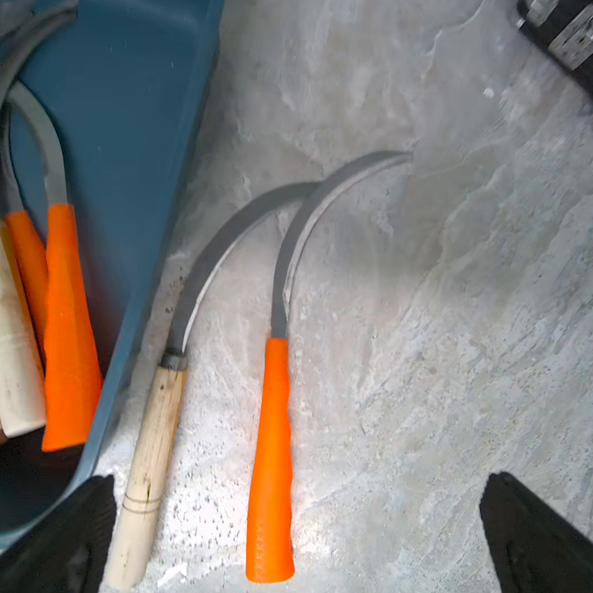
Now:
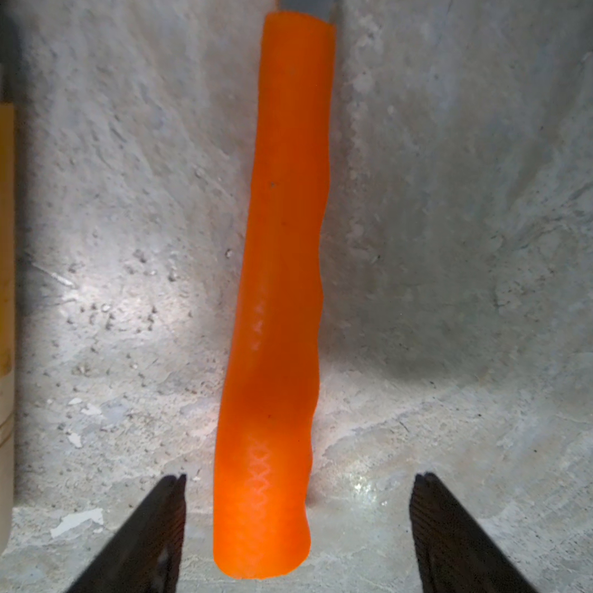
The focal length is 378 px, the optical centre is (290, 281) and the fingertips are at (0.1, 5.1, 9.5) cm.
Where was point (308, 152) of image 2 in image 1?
[280, 378]
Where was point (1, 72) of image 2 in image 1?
[186, 360]
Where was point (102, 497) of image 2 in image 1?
[188, 554]
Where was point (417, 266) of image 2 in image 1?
[328, 417]
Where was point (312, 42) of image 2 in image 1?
[281, 344]
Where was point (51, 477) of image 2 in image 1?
[165, 541]
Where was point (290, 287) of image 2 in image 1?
[276, 425]
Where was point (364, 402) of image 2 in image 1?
[315, 486]
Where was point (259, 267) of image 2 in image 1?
[266, 420]
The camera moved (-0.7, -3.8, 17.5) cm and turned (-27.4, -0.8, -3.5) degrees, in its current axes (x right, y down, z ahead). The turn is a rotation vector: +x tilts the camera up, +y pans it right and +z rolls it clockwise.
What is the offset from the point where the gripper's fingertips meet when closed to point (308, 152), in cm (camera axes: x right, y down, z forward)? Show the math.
Match in image 1: (280, 378)
Lens distortion: small, but non-square pixels can throw off triangulation
Estimated depth ≈ 8.1 cm
Right of the camera ≈ 0.4 cm
Down from the camera ≈ -2.6 cm
Offset = (right, down, depth) − fingertips = (0.4, -2.6, 8.1) − (0.1, 5.1, 9.5) = (0.3, -7.7, -1.4) cm
Is that point where the fingertips would close? no
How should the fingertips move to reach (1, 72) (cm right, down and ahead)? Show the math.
Match in image 1: (186, 360)
Lens distortion: small
With the camera's turn undone = (186, 360) rotated by (27.4, 0.8, 3.5) degrees = (191, 169)
Disparity in x = 191 − 1 = 190 px
Pixels from centre = 191 − 290 = -99 px
Depth = (focal length × move right − pixels from centre × move ahead) / disparity = (378 × (-0.7) − (-99) × 17.5) / 190 = (-264.6 − (-1732.5)) / 190 = 1467.9 / 190 = 7.7 cm
Right of the camera ≈ -5.9 cm
Down from the camera ≈ -4.0 cm
Offset = (right, down, depth) − fingertips = (-5.9, -4.0, 7.7) − (0.1, 5.1, 9.5) = (-6.0, -9.1, -1.8) cm
Is that point where the fingertips would close? no
